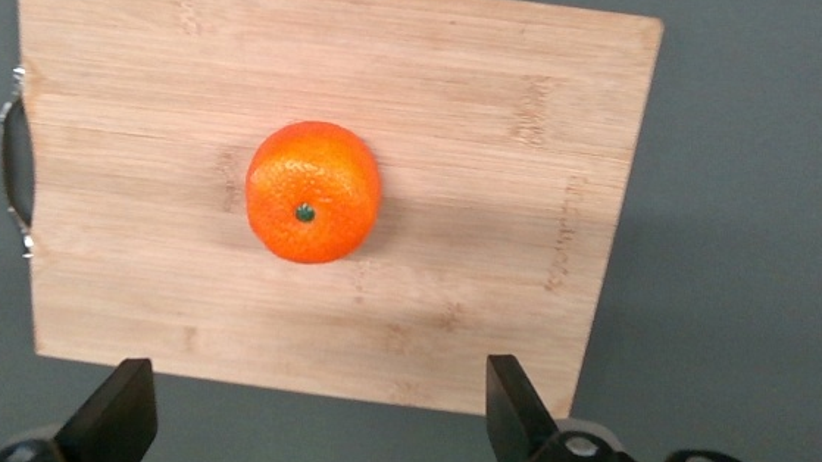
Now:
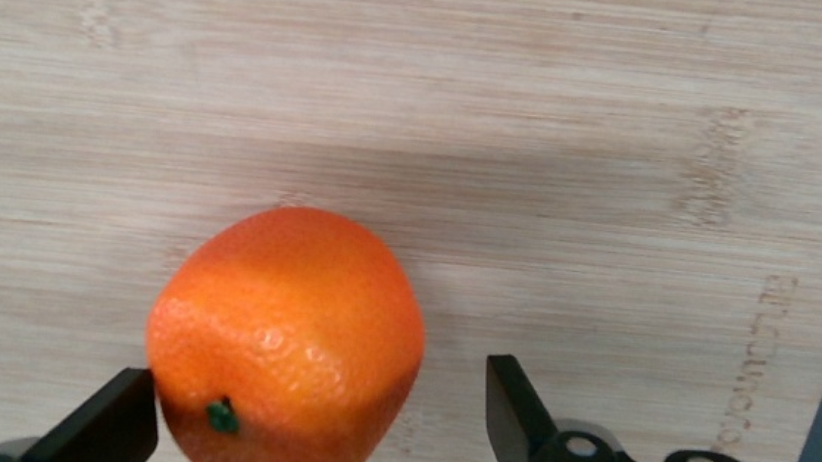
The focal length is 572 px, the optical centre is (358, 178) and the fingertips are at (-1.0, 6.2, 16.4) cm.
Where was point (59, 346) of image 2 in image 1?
[149, 215]
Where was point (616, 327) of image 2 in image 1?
[483, 207]
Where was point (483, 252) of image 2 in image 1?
[403, 158]
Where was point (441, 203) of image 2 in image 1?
[379, 128]
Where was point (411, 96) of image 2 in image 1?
[362, 65]
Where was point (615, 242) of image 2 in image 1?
[480, 153]
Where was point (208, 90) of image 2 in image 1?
[248, 59]
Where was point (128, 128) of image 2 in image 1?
[202, 81]
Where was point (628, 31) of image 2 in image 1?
[481, 31]
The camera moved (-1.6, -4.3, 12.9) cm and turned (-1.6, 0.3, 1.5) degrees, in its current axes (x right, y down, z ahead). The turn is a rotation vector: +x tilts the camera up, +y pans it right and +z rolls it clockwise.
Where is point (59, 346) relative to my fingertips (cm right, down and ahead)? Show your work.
In image 1: (149, 215)
Lens distortion: small
Corrected for the turn = (149, 215) rotated by (1.6, -0.3, -1.5) degrees = (147, 205)
Parallax in y = 205 - 346 = -141 px
Pixels from centre = 205 - 178 = 27 px
Depth = (focal length × move down - pixels from centre × move ahead) / parallax = (572 × (-4.3) - 27 × 12.9) / (-141) = (-2459.6 - 348.3) / (-141) = -2807.9 / (-141) = 19.9 cm
Right of the camera = (x - centre x) × depth / focal length = (59 - 358) × 19.9 / 572 = -10.4 cm
Down from the camera = (y - centre y) × depth / focal length = (346 - 178) × 19.9 / 572 = 5.8 cm
From the fingertips = (right, down, depth) - fingertips = (-10.4, 5.8, 19.9) - (-1.0, 6.2, 16.4) = (-9.4, -0.4, 3.5) cm
Between the fingers? no
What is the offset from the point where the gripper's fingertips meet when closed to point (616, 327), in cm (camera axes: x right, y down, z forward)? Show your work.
In image 1: (483, 207)
Lens distortion: small
Corrected for the turn = (483, 207) rotated by (1.6, -0.3, -1.5) degrees = (480, 188)
Parallax in y = 188 - 327 = -139 px
Pixels from centre = 188 - 178 = 10 px
Depth = (focal length × move down - pixels from centre × move ahead) / parallax = (572 × (-4.3) - 10 × 12.9) / (-139) = (-2459.6 - 129) / (-139) = -2588.6 / (-139) = 18.6 cm
Right of the camera = (x - centre x) × depth / focal length = (616 - 358) × 18.6 / 572 = 8.4 cm
Down from the camera = (y - centre y) × depth / focal length = (327 - 178) × 18.6 / 572 = 4.8 cm
From the fingertips = (right, down, depth) - fingertips = (8.4, 4.8, 18.6) - (-1.0, 6.2, 16.4) = (9.4, -1.4, 2.2) cm
Between the fingers? no
